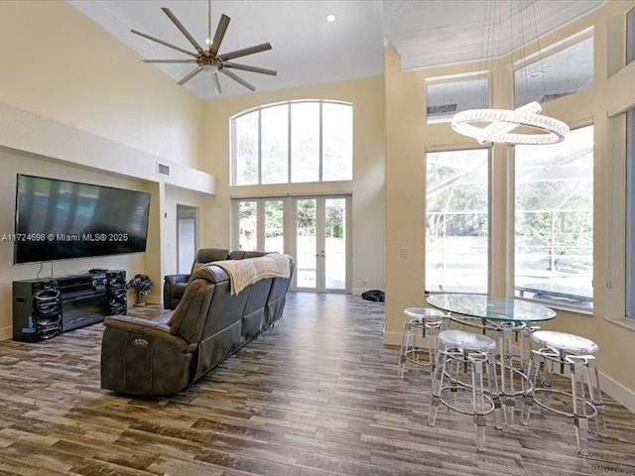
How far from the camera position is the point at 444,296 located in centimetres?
302

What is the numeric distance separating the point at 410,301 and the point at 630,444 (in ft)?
7.08

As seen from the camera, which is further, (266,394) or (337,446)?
(266,394)

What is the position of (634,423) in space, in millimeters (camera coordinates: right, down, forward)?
(2380, 1397, 2336)

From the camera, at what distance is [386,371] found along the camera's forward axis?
3.20 metres

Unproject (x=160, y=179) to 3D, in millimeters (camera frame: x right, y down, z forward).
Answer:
(-3159, -1166, 6250)

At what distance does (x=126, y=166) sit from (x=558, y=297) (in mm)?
6564

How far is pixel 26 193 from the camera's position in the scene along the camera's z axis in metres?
3.93

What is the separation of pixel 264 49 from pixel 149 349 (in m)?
3.43

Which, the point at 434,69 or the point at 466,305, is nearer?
the point at 466,305

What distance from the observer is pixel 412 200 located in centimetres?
392

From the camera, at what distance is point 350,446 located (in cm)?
206

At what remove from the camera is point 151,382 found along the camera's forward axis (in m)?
2.57

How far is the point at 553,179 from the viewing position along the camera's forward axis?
336 centimetres

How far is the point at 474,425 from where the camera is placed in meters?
2.29

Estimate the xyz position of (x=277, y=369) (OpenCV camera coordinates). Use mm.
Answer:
(-417, 1366, 3232)

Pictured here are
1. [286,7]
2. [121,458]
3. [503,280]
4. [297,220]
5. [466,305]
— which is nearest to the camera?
[121,458]

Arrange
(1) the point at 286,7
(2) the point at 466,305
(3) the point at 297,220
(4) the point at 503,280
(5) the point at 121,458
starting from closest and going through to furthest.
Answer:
(5) the point at 121,458 → (2) the point at 466,305 → (4) the point at 503,280 → (1) the point at 286,7 → (3) the point at 297,220

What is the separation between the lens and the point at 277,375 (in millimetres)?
3096

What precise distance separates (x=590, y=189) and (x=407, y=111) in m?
2.10

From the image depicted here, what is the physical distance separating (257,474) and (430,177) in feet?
11.5

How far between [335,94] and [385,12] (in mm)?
4511

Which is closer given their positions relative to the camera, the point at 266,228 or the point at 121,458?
the point at 121,458
